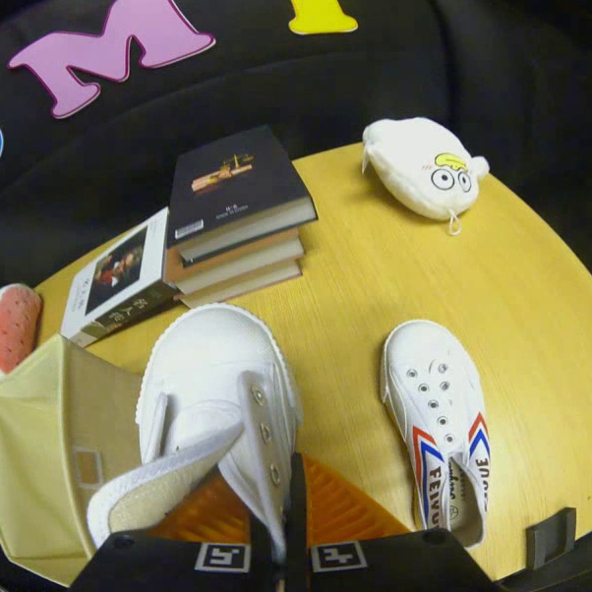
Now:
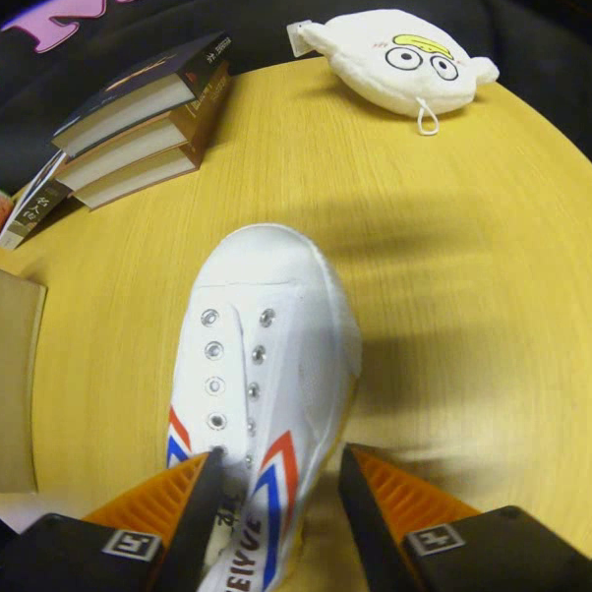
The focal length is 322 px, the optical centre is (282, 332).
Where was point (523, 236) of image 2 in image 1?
[528, 297]
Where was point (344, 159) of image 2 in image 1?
[415, 264]
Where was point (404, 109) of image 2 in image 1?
[437, 216]
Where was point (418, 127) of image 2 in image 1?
[448, 230]
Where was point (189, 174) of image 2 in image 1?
[296, 279]
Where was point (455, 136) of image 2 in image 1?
[472, 233]
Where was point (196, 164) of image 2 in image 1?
[300, 270]
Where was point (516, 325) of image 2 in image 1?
[539, 345]
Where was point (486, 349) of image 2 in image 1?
[529, 361]
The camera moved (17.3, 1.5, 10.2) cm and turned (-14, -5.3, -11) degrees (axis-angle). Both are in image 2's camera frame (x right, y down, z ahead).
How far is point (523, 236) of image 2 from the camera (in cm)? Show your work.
Match in image 1: (528, 297)
Lens distortion: too large to triangulate
Estimated depth ≈ 15.6 cm
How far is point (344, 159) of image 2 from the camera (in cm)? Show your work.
Match in image 1: (415, 264)
Lens distortion: too large to triangulate
Estimated depth ≈ 22.3 cm
